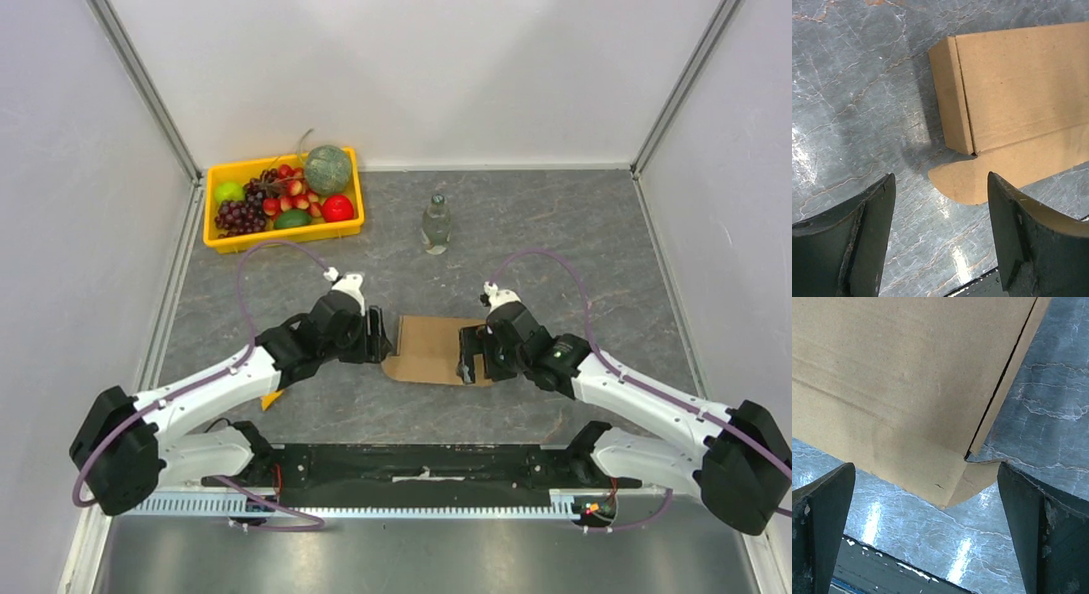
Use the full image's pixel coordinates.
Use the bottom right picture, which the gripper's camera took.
range to the box at 872,368 from gripper tips: 66 millimetres
